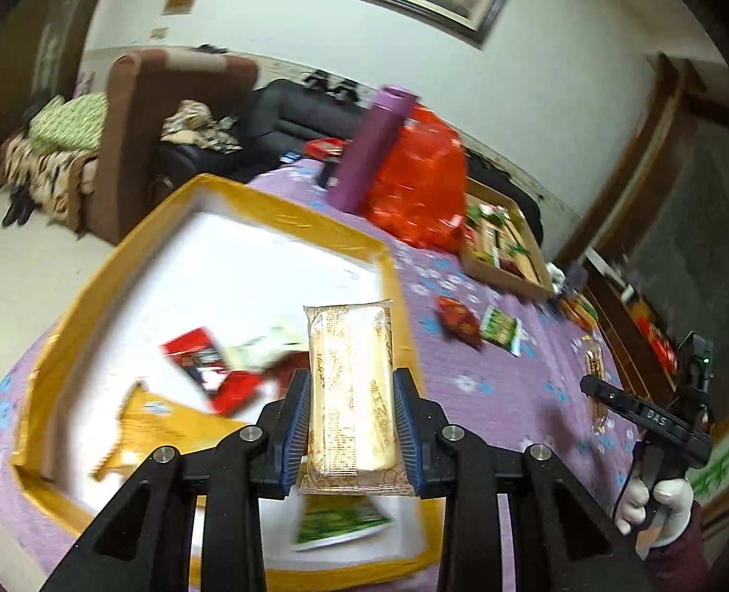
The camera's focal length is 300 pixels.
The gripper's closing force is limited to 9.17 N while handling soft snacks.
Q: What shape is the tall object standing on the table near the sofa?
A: It is a tall, slim cylinder.
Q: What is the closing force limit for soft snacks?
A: 9.17 N
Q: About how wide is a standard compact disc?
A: A standard compact disc is about 12 centimetres across.
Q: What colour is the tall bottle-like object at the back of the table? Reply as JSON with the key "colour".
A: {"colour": "purple"}
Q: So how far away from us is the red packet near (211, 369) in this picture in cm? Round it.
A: 16
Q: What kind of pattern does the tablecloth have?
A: Small flowers
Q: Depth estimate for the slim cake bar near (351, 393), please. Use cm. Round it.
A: 11
